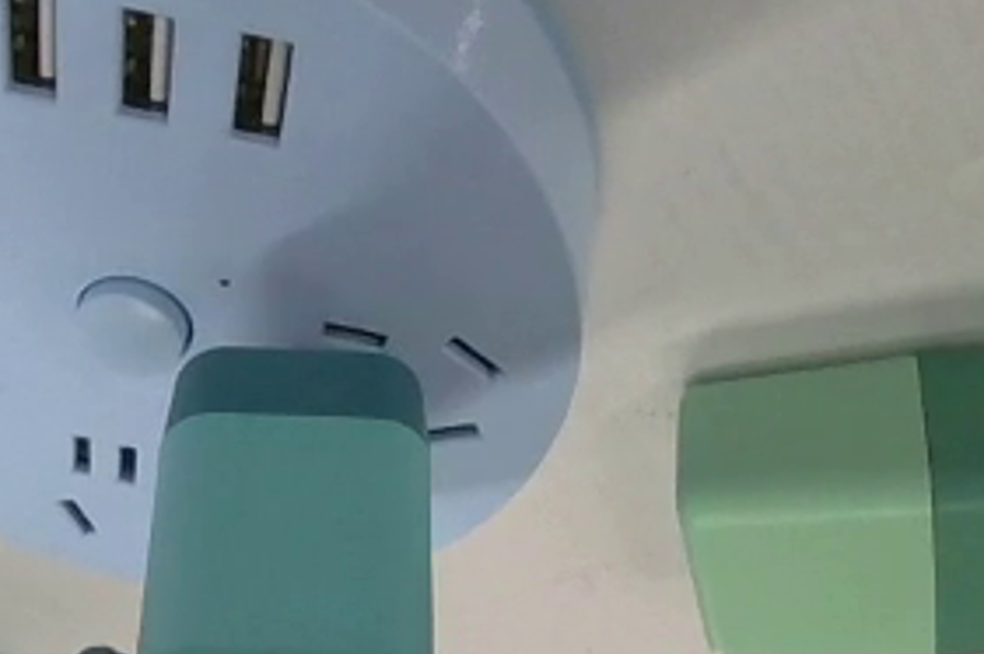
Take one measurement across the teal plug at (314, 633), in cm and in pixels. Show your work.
True span ~ 2.6 cm
Opposite edges: (141, 633), (432, 633)
Span in pixels = 432 - 141 = 291 px
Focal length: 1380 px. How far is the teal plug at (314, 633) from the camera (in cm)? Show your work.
Depth = focal length * true span / span in pixels = 1380 * 2.6 / 291 = 12.3 cm
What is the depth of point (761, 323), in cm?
18.5
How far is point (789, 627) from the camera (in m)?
0.194
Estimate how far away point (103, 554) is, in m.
0.203
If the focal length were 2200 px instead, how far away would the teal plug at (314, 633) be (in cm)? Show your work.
Depth = focal length * true span / span in pixels = 2200 * 2.6 / 291 = 19.7 cm
